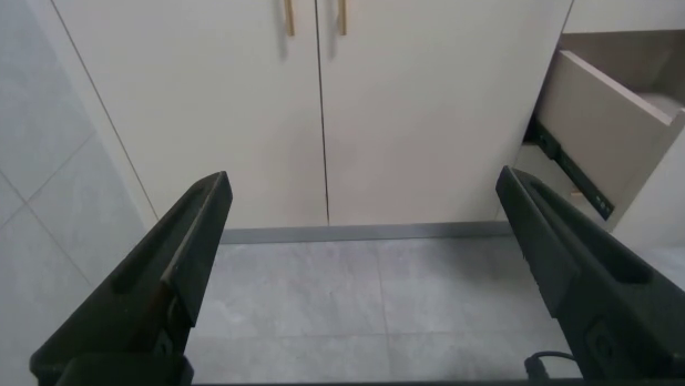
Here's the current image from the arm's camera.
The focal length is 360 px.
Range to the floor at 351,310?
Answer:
85.1 centimeters
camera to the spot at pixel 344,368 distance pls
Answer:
74.7 centimeters
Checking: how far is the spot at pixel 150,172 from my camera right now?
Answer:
76.2 centimeters
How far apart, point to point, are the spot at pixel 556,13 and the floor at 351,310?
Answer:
70.9 centimeters
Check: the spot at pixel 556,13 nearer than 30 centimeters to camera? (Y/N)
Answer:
N
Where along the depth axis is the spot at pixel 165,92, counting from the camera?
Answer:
65.3 centimeters
